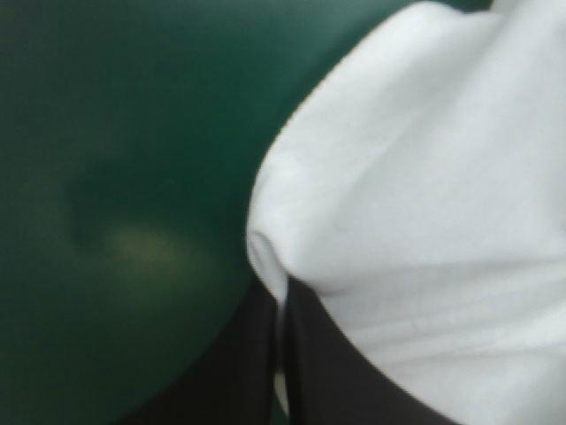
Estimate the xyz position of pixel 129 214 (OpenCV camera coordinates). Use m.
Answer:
(-0.036, 0.006, 0.106)

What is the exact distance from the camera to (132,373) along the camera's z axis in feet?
0.403

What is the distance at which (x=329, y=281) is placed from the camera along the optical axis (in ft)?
0.378

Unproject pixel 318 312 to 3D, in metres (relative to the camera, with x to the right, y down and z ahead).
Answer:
(0.008, 0.026, 0.094)

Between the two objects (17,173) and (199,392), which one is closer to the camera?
(199,392)

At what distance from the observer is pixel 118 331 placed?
118 millimetres

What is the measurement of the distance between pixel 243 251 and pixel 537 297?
8.2cm

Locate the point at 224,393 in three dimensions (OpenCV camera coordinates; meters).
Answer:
(-0.008, 0.030, 0.066)

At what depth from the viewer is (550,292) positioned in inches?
4.78

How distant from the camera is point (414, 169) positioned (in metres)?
0.107

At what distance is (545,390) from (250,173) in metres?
0.108

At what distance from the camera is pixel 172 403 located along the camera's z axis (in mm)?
63

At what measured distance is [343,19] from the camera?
0.093 m

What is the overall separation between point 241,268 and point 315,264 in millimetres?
19

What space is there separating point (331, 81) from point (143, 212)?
54 mm

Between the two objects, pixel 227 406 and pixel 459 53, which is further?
pixel 459 53

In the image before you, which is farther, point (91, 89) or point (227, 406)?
point (91, 89)

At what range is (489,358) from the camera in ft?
0.417

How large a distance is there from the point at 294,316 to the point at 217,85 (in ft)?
0.173

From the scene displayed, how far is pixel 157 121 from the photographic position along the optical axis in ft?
0.324

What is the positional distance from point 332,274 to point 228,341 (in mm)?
40
